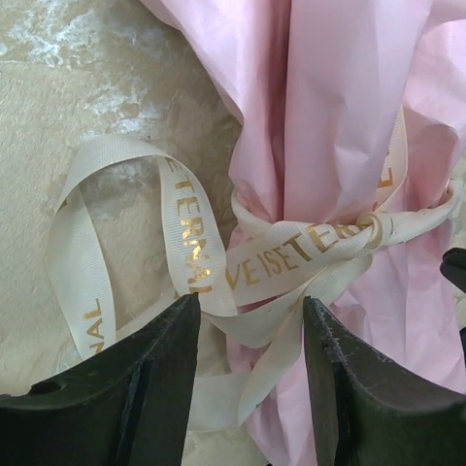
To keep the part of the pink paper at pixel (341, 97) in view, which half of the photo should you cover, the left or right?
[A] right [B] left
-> B
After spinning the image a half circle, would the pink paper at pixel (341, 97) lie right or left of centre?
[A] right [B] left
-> B
